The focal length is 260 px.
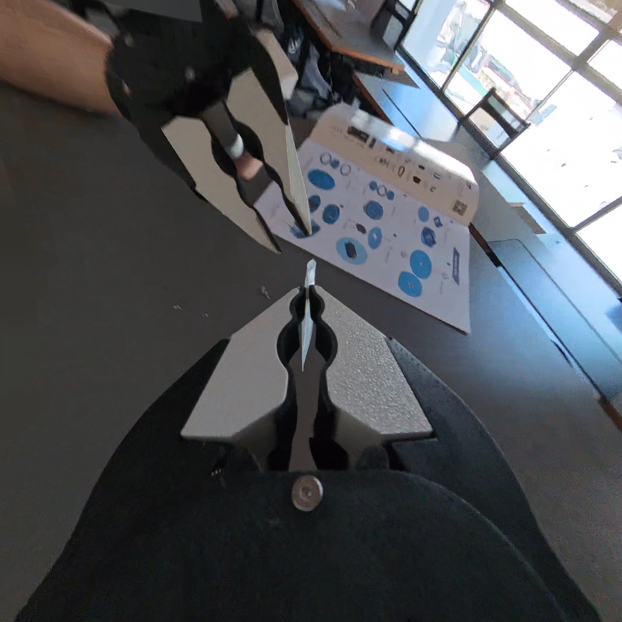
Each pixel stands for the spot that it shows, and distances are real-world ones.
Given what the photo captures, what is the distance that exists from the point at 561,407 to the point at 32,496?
458 millimetres

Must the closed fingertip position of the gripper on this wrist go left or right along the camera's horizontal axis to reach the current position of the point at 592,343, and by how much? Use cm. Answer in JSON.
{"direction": "right", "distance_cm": 40.5}

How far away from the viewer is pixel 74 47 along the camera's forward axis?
243 mm

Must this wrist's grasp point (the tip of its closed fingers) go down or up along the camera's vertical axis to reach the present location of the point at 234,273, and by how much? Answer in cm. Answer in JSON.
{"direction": "up", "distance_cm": 2.2}

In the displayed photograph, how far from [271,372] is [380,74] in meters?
2.999

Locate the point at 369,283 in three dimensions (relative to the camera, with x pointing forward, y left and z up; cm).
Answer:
(29.5, -6.6, 3.1)

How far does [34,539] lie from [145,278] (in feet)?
0.548

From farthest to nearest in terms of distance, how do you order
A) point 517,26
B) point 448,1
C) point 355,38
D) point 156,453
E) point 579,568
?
point 448,1
point 517,26
point 355,38
point 579,568
point 156,453

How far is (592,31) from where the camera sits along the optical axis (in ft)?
7.509

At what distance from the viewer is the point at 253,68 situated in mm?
158

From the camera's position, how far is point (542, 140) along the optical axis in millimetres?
2716

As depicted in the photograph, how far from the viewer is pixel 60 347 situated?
0.176 metres

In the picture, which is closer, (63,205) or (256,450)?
(256,450)

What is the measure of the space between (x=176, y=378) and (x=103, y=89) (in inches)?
11.91

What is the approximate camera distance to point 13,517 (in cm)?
13.5

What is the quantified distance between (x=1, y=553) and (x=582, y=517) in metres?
0.416

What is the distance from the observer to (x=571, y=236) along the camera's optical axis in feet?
8.623

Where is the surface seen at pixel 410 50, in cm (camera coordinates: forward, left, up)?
(384.2, -146.7, 383.7)

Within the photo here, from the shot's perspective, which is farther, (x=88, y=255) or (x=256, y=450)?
(x=88, y=255)

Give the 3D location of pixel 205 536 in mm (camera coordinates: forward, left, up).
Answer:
(45, 18, -39)

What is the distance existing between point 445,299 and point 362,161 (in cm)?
24.7

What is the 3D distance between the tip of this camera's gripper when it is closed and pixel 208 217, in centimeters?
17.5

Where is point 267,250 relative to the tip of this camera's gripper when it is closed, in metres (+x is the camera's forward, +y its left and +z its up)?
(0.118, 0.044, 0.050)

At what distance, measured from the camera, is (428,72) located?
3.674 metres

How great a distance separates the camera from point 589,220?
8.150 ft

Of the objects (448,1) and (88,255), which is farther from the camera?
(448,1)

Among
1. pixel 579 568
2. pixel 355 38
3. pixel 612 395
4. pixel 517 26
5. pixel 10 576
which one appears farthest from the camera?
pixel 517 26
